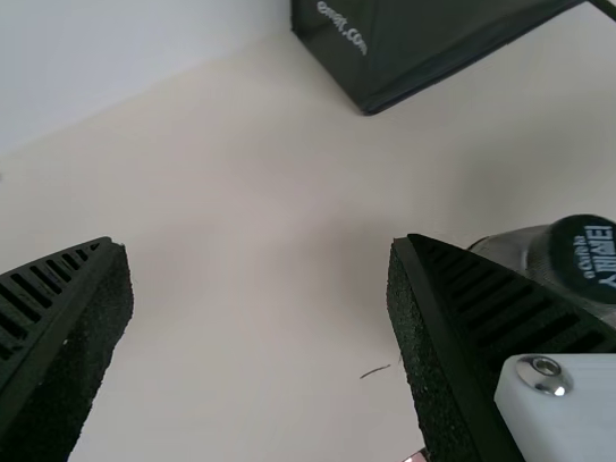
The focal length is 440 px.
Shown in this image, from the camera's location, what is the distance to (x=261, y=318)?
0.33 meters

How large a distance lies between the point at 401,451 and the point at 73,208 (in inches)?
12.32

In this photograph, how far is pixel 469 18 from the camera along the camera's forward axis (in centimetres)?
37.0

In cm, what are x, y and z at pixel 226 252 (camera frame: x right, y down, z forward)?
(-6.5, 1.7, 35.0)

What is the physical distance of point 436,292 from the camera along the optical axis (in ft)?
0.32

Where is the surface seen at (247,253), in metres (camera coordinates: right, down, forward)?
(-0.048, 0.018, 0.349)

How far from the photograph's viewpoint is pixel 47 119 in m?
0.38

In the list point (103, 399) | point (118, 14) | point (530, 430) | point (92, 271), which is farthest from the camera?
point (118, 14)

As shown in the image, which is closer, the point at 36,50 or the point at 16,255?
the point at 36,50

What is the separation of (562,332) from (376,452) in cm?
25.0

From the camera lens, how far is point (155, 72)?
0.40 m

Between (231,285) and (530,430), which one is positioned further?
(231,285)

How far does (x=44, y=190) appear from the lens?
0.37 meters

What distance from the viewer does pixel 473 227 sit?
359mm

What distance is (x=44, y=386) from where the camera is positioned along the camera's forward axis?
7.4 centimetres

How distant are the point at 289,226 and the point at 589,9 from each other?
0.39 metres

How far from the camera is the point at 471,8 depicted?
360 millimetres

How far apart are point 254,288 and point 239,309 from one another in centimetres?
1.9

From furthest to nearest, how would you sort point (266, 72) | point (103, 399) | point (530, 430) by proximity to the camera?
point (266, 72) → point (103, 399) → point (530, 430)

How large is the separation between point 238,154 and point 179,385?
19.1cm

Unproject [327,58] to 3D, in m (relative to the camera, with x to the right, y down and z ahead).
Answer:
(0.018, -0.159, 0.402)

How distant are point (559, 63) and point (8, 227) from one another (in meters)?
0.52

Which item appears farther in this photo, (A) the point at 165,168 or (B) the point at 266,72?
(B) the point at 266,72
